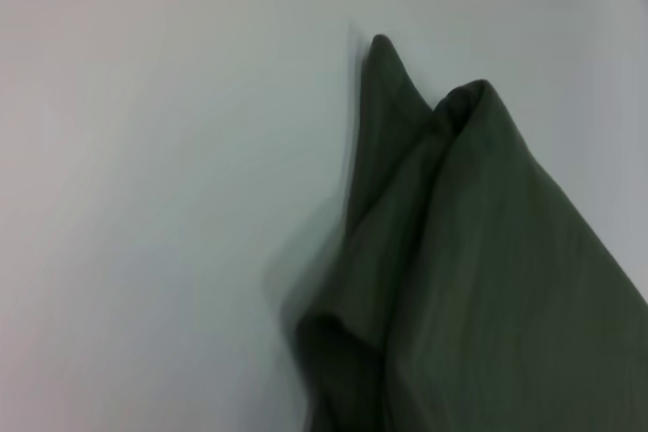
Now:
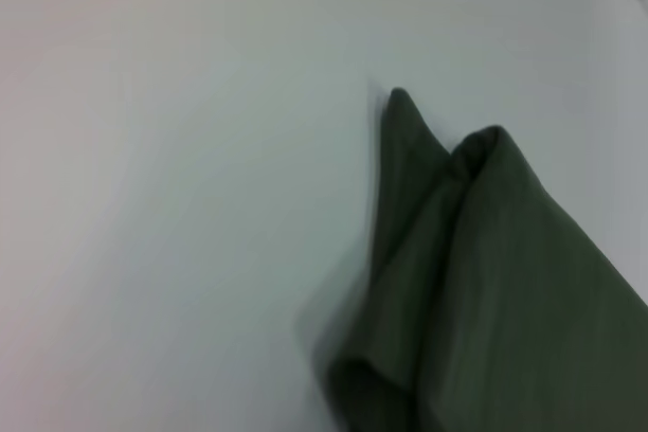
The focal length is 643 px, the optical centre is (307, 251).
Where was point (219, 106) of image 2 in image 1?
[184, 42]
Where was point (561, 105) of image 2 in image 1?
[548, 68]
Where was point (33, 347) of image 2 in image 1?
out of view
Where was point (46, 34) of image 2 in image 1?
out of view
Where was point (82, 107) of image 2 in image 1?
[25, 31]
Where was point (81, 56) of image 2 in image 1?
out of view
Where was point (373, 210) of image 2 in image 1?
[350, 164]
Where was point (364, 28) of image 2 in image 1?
out of view
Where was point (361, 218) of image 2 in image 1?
[337, 172]
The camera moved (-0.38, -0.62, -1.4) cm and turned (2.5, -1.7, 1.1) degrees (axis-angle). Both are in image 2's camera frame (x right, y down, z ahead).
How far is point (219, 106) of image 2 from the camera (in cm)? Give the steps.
In image 1: (184, 42)
Lens distortion: small
Corrected for the turn = (184, 42) rotated by (-2.5, 1.7, -1.1) degrees = (201, 76)
Disparity in y = 76 - 106 = -30 px
Pixels from centre = 76 - 251 = -175 px
Depth = (focal length × move down - pixels from centre × move ahead) / disparity = (643 × (-0.62) - (-175) × (-1.4)) / (-30) = (-398.66 - 245) / (-30) = -643.66 / (-30) = 21.5 cm
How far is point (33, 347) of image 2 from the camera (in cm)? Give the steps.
In image 1: out of view, so can't triangulate
Depth by eye ≈ 15.0 cm
